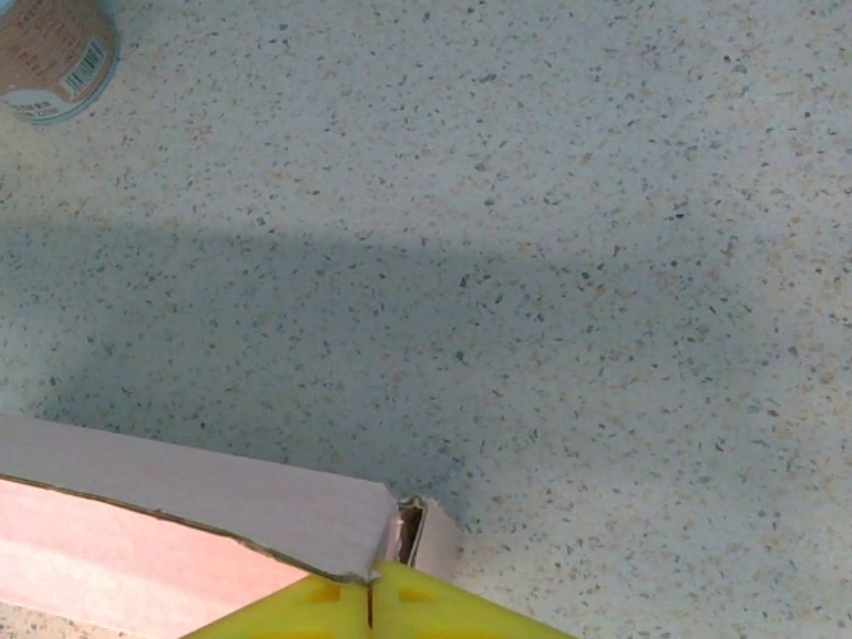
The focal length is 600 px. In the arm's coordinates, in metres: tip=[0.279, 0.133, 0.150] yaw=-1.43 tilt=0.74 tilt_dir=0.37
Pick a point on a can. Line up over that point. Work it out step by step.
Can: at (43, 54)
Going straight down, the gripper lands at: (447, 559)
Offset right in the picture ≈ -0.176 m
Offset up in the picture ≈ 0.229 m
Picture right, in the arm's axes = (cos(yaw), sin(yaw)) = (cos(-1.43), sin(-1.43)) = (0.140, -0.990)
Picture up, in the arm's axes = (-sin(yaw), cos(yaw)) = (0.990, 0.140)
Move = offset right · picture right + offset up · picture up = -0.176 · (0.140, -0.990) + 0.229 · (0.990, 0.140) = (0.202, 0.206) m
Goal = tip + move = (0.279, 0.133) + (0.202, 0.206) = (0.481, 0.339) m
Distance to move = √(0.202² + 0.206²) = 0.289 m
Lined up before the move (within 0.02 m)? 0.289 ≥ 0.02, so no
